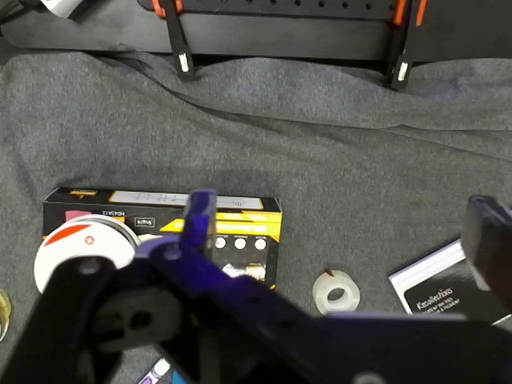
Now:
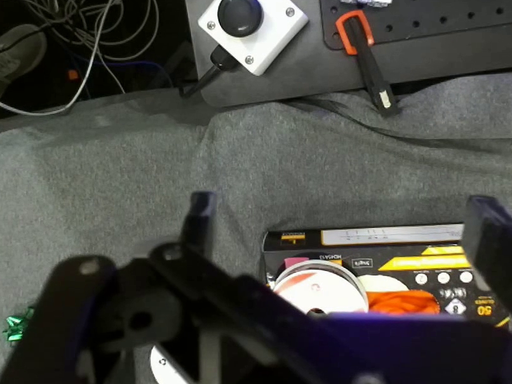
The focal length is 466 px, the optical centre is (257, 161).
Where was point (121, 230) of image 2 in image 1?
out of view
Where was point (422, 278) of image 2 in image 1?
hidden
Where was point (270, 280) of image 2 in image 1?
[48, 231]
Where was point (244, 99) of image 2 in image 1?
[48, 43]
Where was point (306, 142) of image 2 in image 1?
[110, 99]
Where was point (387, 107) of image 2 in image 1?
[185, 71]
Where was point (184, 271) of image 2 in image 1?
on the gripper
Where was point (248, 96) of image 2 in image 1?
[53, 40]
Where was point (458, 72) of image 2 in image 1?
[258, 54]
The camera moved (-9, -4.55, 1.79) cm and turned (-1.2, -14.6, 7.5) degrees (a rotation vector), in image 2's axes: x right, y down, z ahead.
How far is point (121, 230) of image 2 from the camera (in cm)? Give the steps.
Match in image 1: out of view, so can't triangulate
Depth by eye ≈ 57.5 cm
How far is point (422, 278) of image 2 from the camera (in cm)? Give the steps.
Match in image 1: hidden, so can't triangulate
Depth by eye ≈ 46.9 cm
